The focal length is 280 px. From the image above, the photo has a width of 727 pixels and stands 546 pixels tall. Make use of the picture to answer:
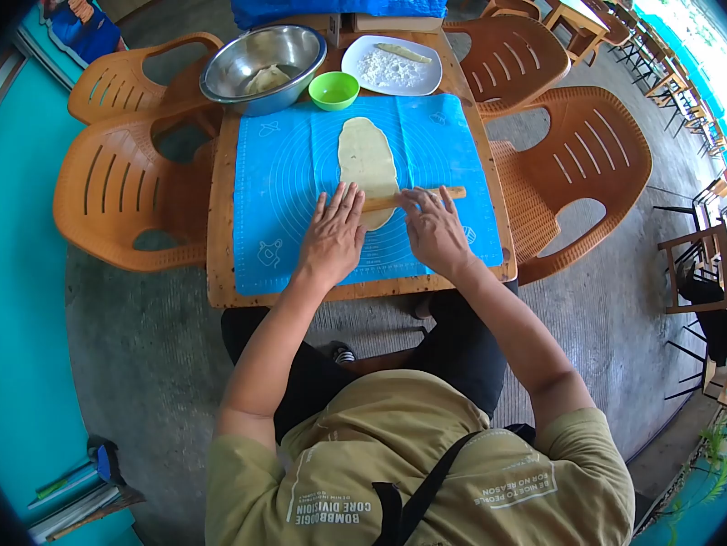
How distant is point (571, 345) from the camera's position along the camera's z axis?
3.522 feet

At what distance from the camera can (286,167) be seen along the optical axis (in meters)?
0.49

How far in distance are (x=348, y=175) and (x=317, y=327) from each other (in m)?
0.69

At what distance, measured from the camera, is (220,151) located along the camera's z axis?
1.609 feet

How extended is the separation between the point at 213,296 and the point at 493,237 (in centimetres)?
53.8

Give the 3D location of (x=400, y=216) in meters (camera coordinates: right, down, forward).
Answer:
(0.064, -0.098, 0.483)

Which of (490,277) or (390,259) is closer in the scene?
(490,277)

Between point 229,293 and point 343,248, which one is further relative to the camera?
point 229,293

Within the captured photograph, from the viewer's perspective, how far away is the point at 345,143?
503mm

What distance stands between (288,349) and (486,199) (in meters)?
0.45

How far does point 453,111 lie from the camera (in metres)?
0.52

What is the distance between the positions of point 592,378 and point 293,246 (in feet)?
5.30

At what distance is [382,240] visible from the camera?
1.572 ft

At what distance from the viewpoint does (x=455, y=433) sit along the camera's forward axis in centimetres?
29.7

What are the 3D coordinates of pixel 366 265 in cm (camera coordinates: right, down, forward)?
(0.5, -1.2, 47.5)

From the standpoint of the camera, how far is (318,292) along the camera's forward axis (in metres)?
0.39

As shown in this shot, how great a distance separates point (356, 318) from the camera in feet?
3.47

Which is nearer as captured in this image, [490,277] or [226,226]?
[490,277]

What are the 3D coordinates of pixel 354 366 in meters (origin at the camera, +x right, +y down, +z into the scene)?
(-0.021, 0.209, 0.602)

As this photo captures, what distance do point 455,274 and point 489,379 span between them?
25.9cm

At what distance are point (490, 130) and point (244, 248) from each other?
130.2 cm
